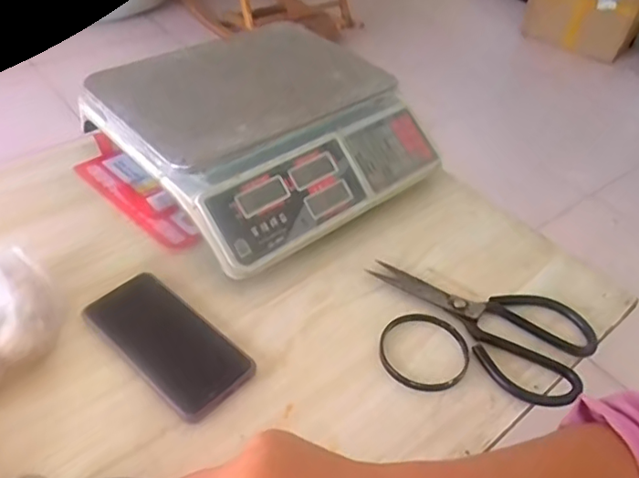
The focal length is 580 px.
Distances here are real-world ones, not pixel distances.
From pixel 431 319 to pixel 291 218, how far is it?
0.581 ft

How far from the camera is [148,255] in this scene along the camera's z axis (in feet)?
2.036

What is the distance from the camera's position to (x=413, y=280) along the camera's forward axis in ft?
2.005

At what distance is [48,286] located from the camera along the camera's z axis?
0.544m

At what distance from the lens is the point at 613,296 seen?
2.024 feet

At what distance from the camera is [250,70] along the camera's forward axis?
0.723 m

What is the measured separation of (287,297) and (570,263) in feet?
1.047

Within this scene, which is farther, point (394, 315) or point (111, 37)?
point (111, 37)

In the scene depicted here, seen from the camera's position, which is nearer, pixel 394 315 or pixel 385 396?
pixel 385 396

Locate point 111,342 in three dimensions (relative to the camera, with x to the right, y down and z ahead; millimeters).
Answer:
(-186, 93, 522)

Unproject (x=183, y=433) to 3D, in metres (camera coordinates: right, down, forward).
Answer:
(-0.111, 0.160, 0.478)

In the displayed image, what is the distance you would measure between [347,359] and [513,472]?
9.61 inches

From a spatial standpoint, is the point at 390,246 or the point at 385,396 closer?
the point at 385,396

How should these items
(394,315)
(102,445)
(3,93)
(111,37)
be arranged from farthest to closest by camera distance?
(111,37) > (3,93) > (394,315) > (102,445)

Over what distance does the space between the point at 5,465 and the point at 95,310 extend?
0.479ft

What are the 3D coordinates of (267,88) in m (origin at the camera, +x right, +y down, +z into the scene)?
(-0.062, -0.181, 0.699)

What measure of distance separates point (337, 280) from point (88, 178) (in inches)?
13.05

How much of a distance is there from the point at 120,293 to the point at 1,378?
122 millimetres

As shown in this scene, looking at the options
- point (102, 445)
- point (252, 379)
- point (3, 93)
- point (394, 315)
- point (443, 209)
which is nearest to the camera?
point (102, 445)

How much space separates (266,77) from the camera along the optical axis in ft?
2.341

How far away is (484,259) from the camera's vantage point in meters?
0.639

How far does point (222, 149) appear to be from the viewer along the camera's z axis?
592mm

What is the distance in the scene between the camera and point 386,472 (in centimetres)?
27.9
